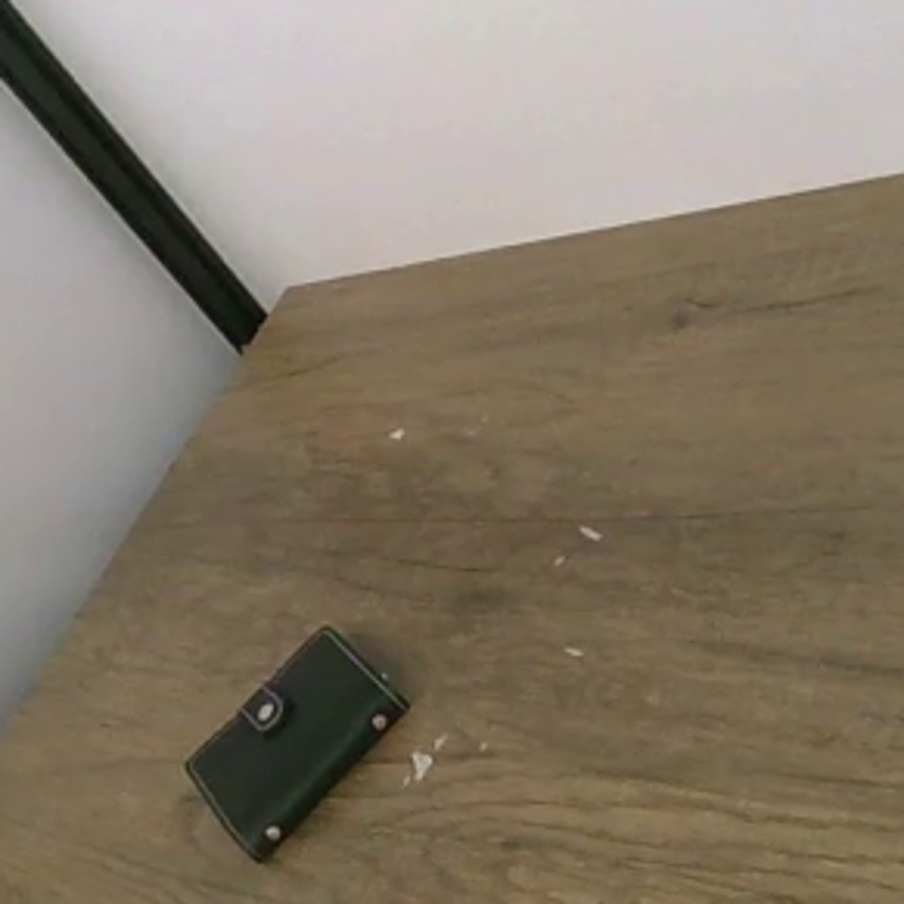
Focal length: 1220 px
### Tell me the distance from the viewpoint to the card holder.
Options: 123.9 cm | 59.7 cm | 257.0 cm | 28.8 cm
59.7 cm

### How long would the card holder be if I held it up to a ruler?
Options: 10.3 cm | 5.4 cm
10.3 cm

